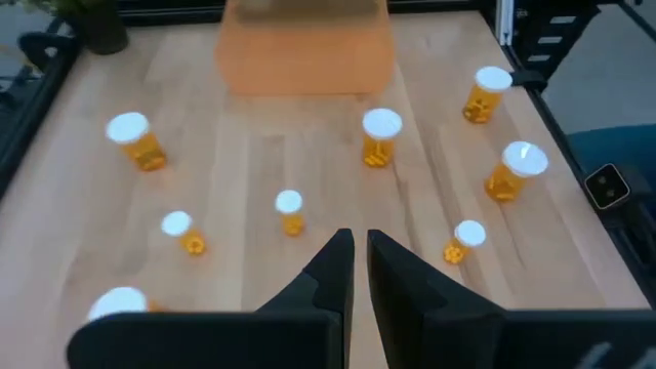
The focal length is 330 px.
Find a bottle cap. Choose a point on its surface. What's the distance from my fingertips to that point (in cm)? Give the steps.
Where the fingertips would meet: at (361, 245), depth ≈ 11.0 cm
Bottle cap: at (121, 301), depth ≈ 27.5 cm
Ahead = object depth - fingertip depth = 27.5 - 11.0 = 16.5 cm
Right of the fingertips ≈ -18.5 cm
Down from the fingertips ≈ 7.7 cm
Distance = √(ahead² + right² + down²) = √(16.5² + (-18.5)² + 7.7²) = 26.0 cm
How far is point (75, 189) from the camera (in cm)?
41.1
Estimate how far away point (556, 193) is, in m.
0.410
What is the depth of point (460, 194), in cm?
40.9
